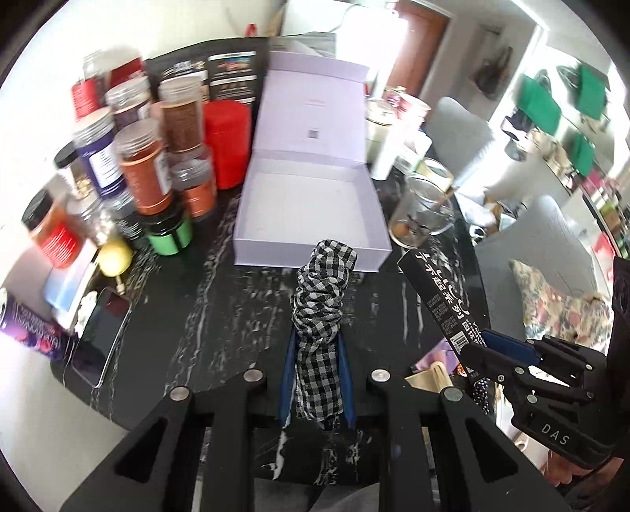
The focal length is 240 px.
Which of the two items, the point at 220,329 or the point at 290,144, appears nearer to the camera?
the point at 220,329

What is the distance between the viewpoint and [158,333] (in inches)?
10.55

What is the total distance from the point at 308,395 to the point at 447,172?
2.180ft

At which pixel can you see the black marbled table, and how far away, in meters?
[189, 315], 0.292 meters

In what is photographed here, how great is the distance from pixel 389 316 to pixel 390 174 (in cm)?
38.4

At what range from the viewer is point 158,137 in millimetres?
205

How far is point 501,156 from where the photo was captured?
148.1 centimetres

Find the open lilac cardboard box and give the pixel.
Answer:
(311, 205)

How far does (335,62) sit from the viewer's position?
15.32 inches

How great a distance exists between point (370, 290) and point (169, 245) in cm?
31.3

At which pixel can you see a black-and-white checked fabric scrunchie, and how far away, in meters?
[321,315], 0.107 meters

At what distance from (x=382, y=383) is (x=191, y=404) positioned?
0.208 ft

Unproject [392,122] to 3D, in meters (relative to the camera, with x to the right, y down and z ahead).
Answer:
(0.177, -0.324, 0.452)

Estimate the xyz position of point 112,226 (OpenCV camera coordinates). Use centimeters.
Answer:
(-31.5, -6.3, 27.6)

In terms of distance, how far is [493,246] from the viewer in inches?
22.34

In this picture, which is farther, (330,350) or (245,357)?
(245,357)

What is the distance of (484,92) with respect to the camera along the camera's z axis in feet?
4.264

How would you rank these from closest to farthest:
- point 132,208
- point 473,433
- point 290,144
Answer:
point 473,433 < point 132,208 < point 290,144

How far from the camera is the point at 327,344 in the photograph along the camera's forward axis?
0.108 meters

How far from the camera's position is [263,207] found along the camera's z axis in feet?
1.345
